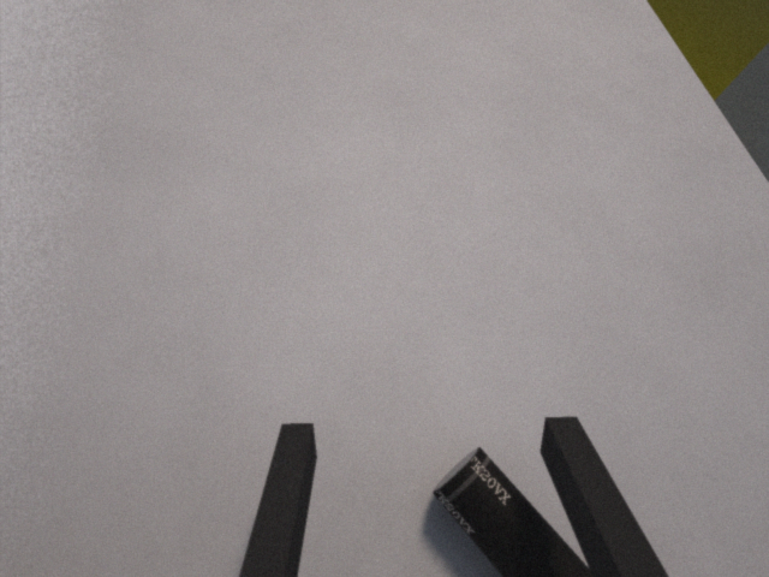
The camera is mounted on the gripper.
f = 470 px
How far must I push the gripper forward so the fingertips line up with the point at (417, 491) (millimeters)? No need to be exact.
7 mm
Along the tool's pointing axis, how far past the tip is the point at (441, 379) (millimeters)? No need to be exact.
35 mm
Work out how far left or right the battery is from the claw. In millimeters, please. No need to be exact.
19 mm right
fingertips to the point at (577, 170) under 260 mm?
Yes
